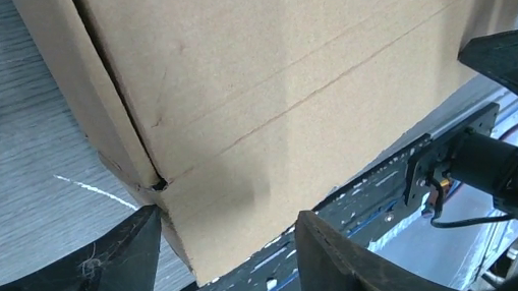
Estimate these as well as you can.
Determine if the end effector, advanced 5 centimetres along its pointing direction, would still be short of the cardboard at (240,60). Answer in JSON.
=> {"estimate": false}
how much do we shift the wrist sideways to center the fingers on the cardboard
(Unit: cm) Answer in JSON. Use signs: + is right.
=> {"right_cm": 0.5}
